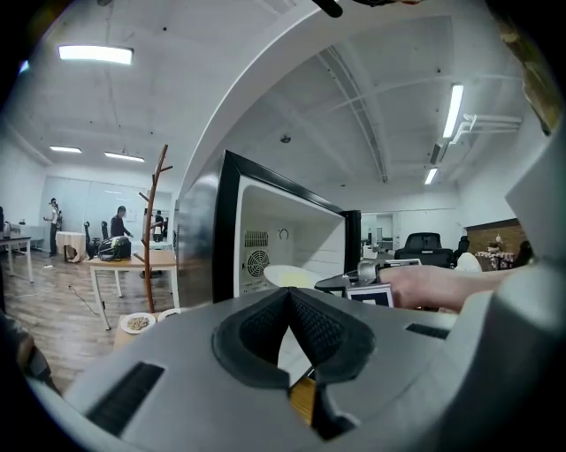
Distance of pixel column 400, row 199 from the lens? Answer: 395.4 cm
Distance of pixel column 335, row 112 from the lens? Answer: 191.6 cm
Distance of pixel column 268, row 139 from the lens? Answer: 274.8 cm
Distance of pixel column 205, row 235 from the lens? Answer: 13.0 cm
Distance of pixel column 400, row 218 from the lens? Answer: 400.0 cm
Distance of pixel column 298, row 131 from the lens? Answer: 247.4 cm
